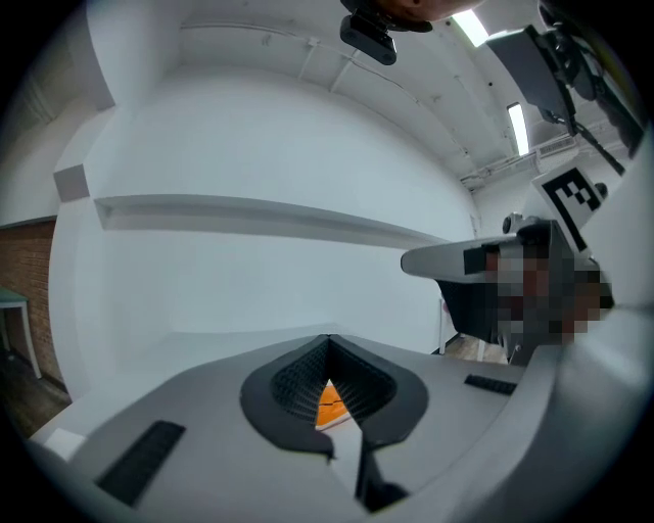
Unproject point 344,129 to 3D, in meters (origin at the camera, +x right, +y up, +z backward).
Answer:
(0.154, 1.173, -1.120)

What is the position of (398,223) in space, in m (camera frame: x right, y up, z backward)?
(0.590, 0.316, -1.206)

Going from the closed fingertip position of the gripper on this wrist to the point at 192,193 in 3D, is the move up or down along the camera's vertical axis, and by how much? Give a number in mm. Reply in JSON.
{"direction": "up", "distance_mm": 401}

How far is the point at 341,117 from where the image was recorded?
1132 millimetres

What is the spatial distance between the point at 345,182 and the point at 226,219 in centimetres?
82.7

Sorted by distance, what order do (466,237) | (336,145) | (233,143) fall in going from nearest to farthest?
(233,143) < (336,145) < (466,237)

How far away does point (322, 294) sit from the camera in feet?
3.301

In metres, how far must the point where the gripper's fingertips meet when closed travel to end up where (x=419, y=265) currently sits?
0.086

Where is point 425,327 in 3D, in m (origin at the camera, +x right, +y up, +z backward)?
(1.083, -0.738, -1.458)

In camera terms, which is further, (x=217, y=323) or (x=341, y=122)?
(x=341, y=122)

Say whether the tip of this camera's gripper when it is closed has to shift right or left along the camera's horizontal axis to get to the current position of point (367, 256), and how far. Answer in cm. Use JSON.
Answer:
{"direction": "right", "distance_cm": 31.0}

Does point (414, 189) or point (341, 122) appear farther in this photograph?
point (414, 189)

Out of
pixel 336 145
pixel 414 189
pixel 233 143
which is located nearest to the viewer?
pixel 233 143

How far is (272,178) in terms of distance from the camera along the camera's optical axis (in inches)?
31.62

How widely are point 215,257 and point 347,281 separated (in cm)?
87.0

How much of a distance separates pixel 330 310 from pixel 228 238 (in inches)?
30.92

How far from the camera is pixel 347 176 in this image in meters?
1.044

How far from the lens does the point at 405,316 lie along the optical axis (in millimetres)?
1324

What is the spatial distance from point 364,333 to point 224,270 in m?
1.056

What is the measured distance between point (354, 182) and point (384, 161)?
21.56 inches

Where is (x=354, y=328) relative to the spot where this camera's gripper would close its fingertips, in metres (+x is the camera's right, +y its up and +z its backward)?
(0.187, -0.446, -0.962)

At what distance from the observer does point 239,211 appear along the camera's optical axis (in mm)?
840

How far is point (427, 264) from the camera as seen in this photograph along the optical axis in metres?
0.112

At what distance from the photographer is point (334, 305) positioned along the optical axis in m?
1.033

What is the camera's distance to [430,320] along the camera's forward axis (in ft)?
4.958

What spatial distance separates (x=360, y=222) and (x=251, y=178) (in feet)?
2.590
